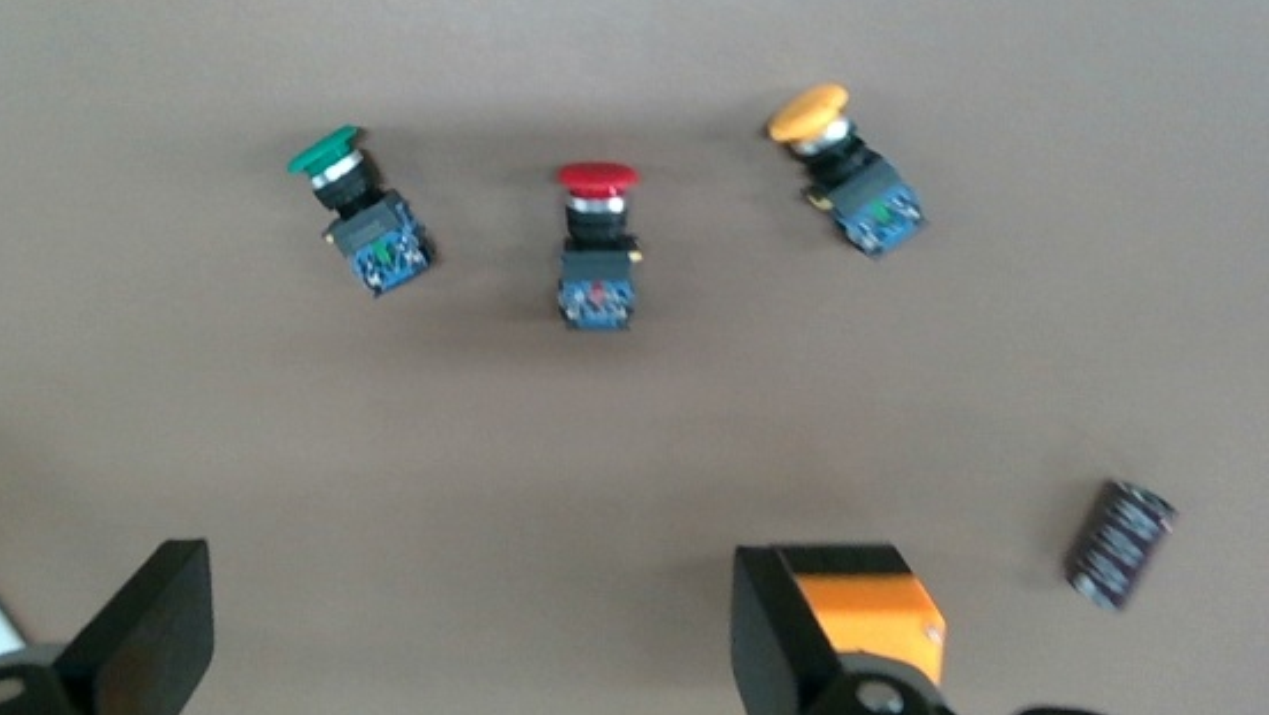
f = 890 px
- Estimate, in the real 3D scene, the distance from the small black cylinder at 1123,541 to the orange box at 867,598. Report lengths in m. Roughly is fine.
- Approx. 0.14m
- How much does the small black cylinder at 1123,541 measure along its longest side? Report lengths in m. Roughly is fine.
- Approx. 0.06m
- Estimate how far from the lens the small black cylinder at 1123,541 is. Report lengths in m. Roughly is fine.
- Approx. 0.46m
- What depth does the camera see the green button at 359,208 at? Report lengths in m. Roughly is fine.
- Approx. 0.43m
